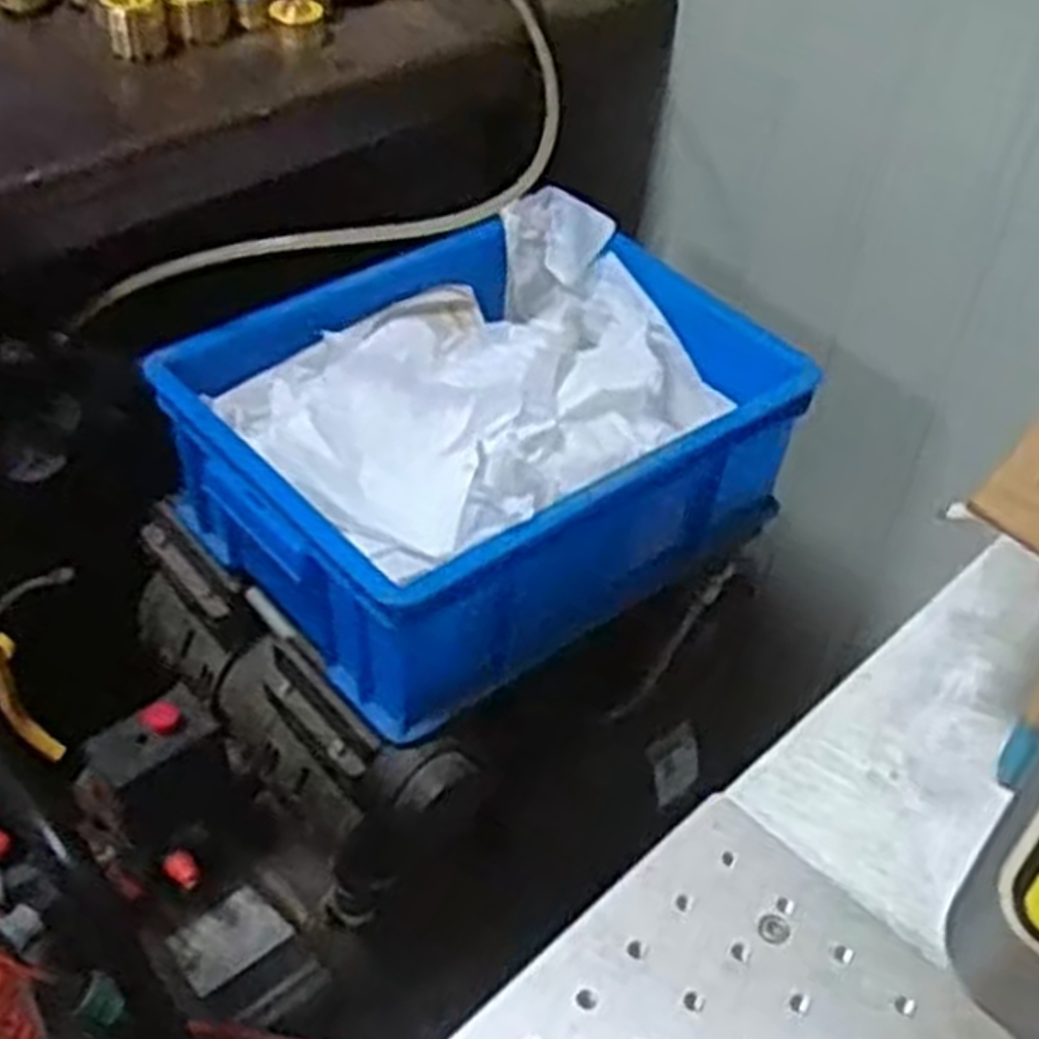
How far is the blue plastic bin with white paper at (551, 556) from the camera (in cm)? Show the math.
Edge pixels: (225, 571), (691, 279)
Real size ≈ 34.5 cm
Size in pixels = √((691 - 225)² + (571 - 279)²) = 550 px
Focal length ≈ 1290 px
Depth = focal length × real size / size in pixels = 1290 × 34.5 / 550 = 80.9 cm
